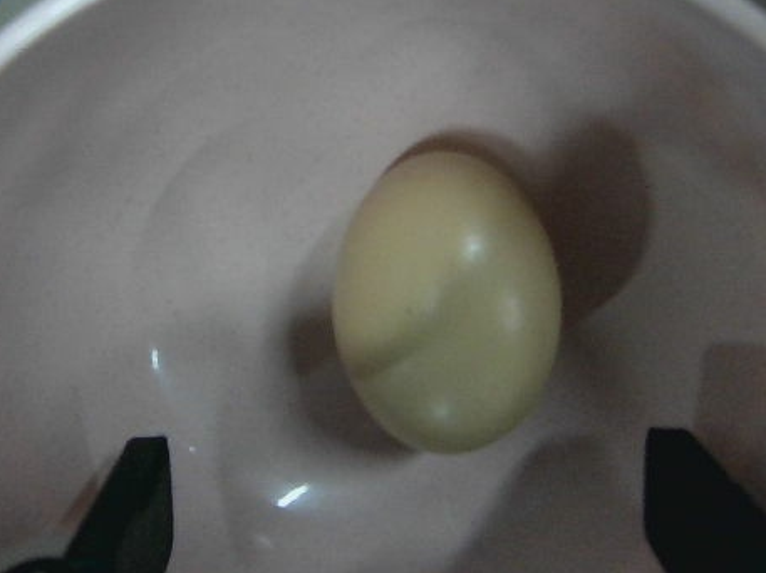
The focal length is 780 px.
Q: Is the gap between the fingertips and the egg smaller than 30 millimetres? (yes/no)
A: no
